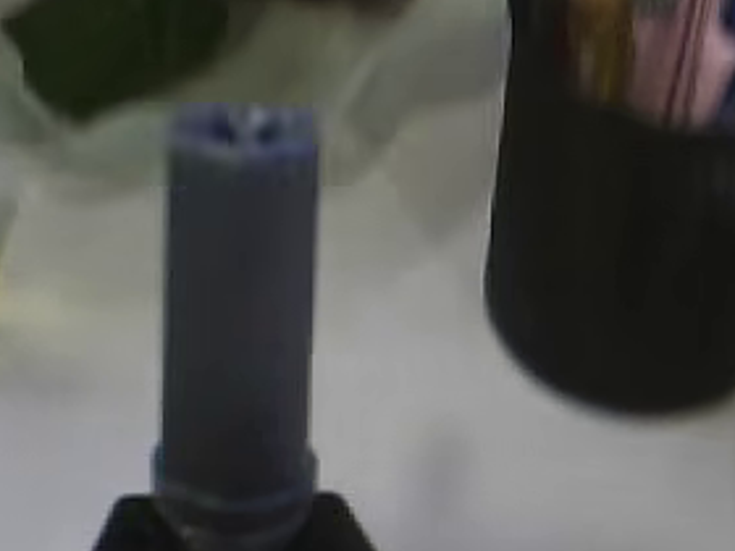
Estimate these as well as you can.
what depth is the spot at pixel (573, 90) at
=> about 279 mm
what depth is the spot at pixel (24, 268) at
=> about 381 mm
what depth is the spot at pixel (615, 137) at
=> about 278 mm
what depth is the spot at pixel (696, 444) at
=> about 343 mm
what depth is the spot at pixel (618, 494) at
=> about 335 mm
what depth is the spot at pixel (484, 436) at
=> about 345 mm
